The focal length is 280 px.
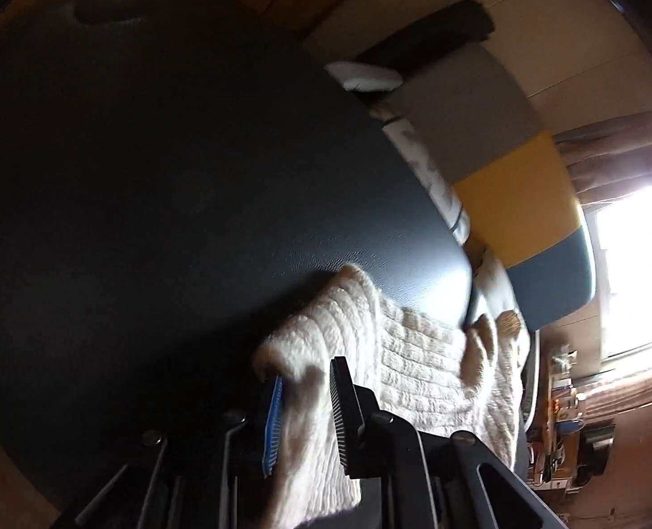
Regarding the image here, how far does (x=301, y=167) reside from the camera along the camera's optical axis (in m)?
0.28

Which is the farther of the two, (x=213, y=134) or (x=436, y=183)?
(x=436, y=183)

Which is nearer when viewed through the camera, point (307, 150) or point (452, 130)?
point (307, 150)

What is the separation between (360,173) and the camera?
347 mm

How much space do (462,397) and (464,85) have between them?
2.985 ft

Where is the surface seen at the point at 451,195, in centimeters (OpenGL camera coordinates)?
(40.7, 23.0, -82.0)

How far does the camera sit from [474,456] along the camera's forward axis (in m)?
0.06

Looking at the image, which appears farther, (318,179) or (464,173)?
(464,173)

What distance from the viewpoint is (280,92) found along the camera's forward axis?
31.4cm

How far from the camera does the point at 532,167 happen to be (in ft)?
2.36

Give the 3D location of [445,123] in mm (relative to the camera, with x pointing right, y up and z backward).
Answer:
(400, 475, -778)

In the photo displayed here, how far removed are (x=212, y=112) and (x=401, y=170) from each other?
0.31 meters

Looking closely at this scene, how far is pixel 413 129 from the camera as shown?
830 millimetres

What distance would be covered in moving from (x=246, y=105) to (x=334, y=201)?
152 millimetres

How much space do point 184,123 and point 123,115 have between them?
0.204 feet

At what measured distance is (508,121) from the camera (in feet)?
2.26

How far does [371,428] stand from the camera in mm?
80
